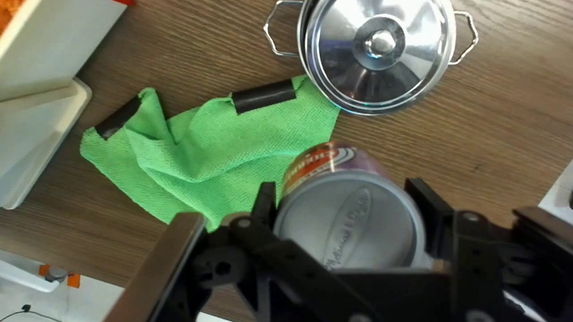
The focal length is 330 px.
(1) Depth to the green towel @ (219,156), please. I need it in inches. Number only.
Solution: 10.5
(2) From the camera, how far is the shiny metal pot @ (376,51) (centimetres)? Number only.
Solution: 23.3
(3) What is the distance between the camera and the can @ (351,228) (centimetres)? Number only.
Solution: 14.1
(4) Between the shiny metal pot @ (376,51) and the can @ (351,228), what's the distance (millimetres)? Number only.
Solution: 145
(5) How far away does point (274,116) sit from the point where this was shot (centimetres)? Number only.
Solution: 26.6
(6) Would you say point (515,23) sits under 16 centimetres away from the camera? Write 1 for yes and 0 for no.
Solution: 0
